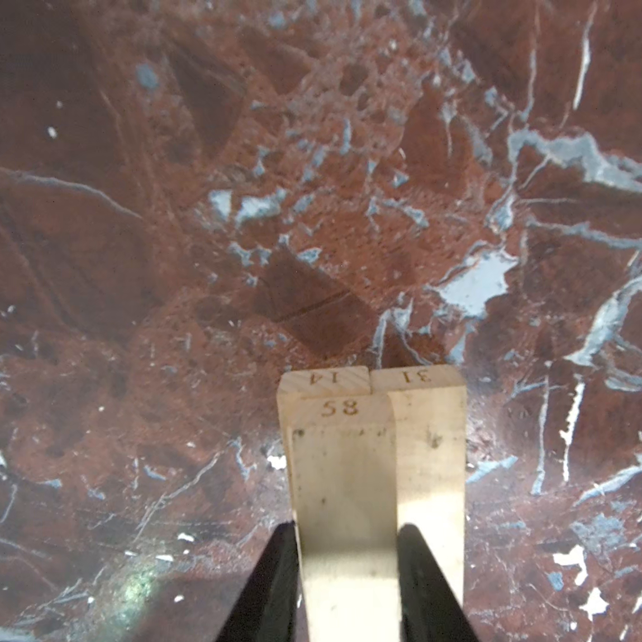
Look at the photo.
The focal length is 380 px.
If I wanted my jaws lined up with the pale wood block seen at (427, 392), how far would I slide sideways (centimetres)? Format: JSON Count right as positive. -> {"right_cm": 2.0}
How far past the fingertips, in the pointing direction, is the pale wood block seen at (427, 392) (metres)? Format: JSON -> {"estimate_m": 0.020}
